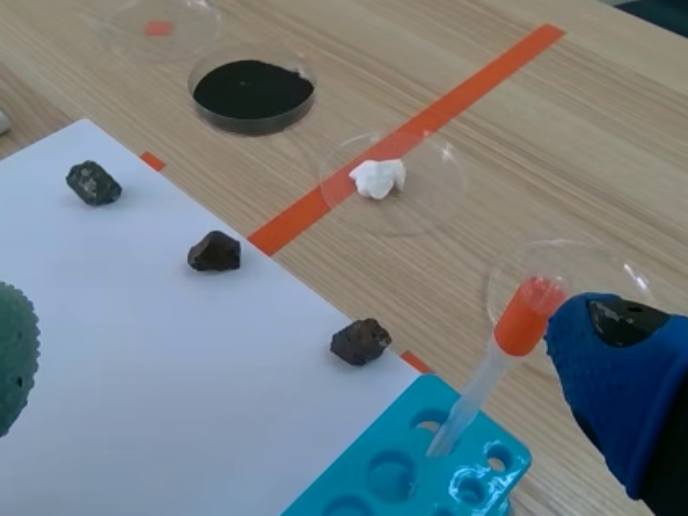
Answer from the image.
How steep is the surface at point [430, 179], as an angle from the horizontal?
~0 degrees.

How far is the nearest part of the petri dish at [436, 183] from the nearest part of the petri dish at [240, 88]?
~1.4 inches.

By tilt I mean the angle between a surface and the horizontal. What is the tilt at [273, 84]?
~1 degree.

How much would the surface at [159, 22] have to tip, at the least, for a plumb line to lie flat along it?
~90 degrees.

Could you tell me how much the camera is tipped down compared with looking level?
~51 degrees.

